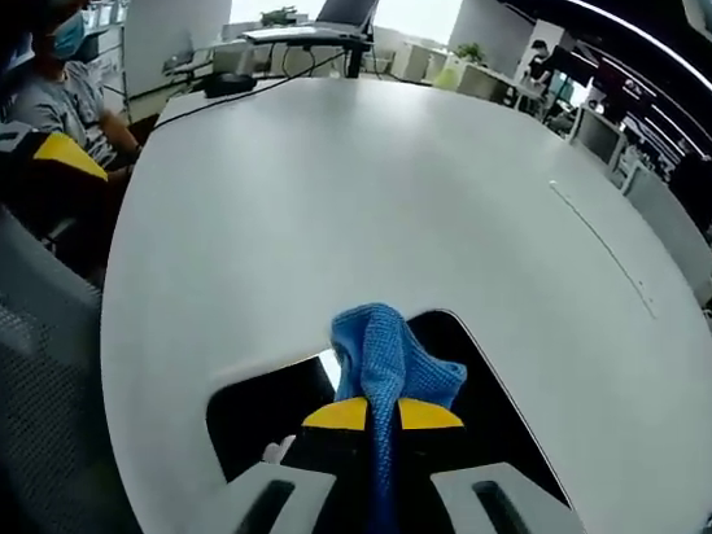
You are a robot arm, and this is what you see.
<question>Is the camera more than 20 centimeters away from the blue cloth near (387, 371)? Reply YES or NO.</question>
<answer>NO</answer>
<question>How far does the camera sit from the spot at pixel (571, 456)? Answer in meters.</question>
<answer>0.107 meters</answer>
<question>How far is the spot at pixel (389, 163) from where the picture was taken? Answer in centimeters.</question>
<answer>27.9 centimeters</answer>
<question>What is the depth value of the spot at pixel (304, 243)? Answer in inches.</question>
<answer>7.4 inches</answer>
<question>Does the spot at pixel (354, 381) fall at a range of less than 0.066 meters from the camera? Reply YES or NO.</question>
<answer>NO</answer>
